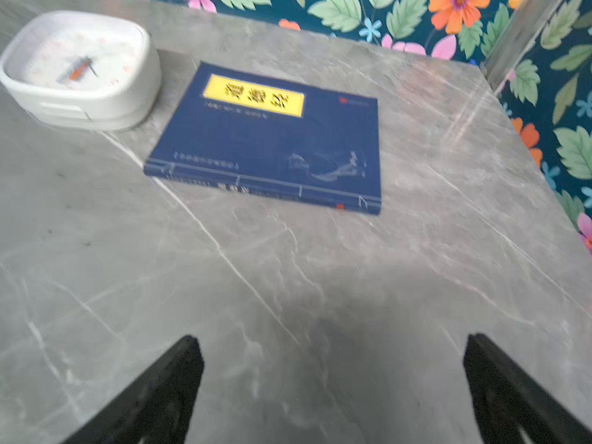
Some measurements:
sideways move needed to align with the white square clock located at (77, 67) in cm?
19.0 centimeters left

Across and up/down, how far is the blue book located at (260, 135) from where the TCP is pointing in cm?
5.7 centimeters left and 1.1 centimeters up

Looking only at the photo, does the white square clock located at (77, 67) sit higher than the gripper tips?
yes

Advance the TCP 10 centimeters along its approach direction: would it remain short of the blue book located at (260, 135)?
yes

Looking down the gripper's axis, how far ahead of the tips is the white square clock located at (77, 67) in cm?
17.3 centimeters

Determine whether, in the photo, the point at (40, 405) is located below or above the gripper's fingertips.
below

